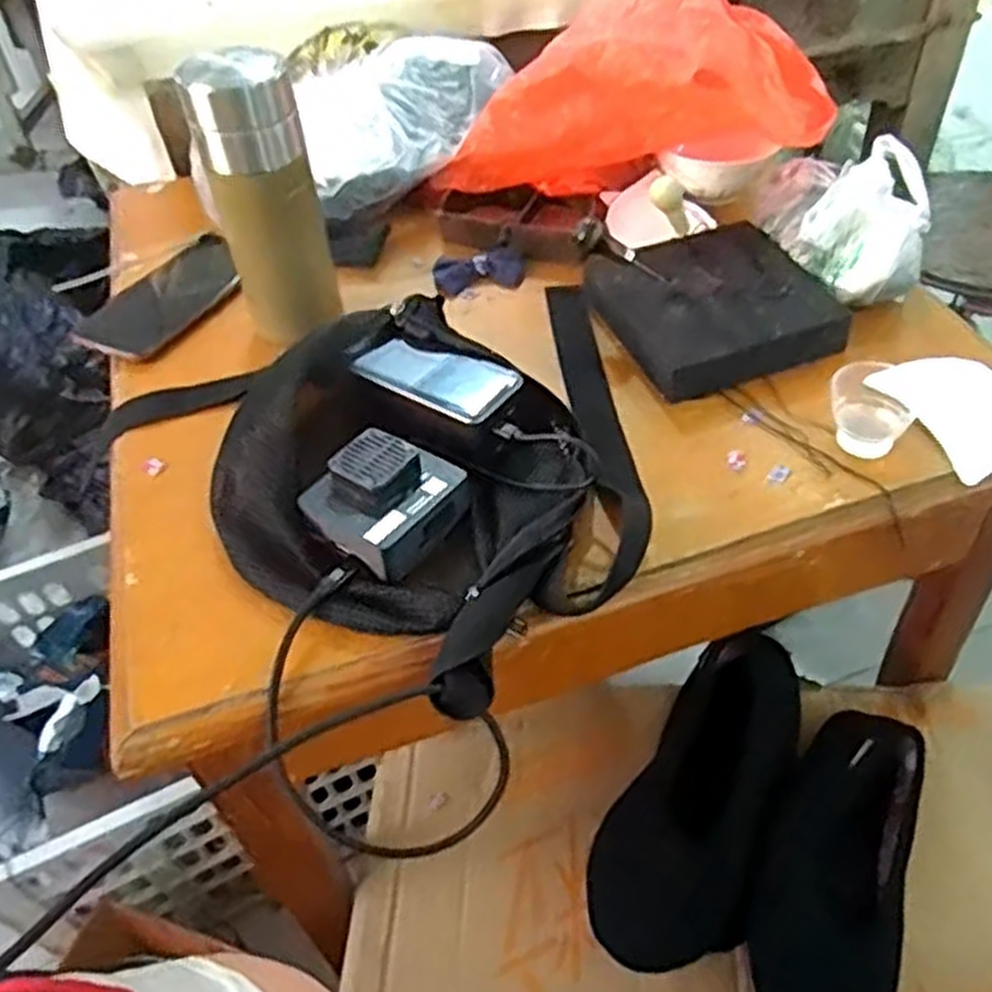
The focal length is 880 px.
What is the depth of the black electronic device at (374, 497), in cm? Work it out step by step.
Edge pixels: (426, 450), (343, 553)
Physical span ~ 7.8 cm
Span in pixels = sqrt((426 - 343)**2 + (553 - 450)**2) = 132 px
Distance from the camera = focal length * physical span / span in pixels = 880 * 7.8 / 132 = 52.0 cm
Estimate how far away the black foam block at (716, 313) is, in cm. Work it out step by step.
Edge pixels: (585, 264), (847, 341)
Physical span ~ 20.4 cm
Span in pixels = sqrt((847 - 585)**2 + (341 - 264)**2) = 273 px
Distance from the camera = focal length * physical span / span in pixels = 880 * 20.4 / 273 = 65.8 cm
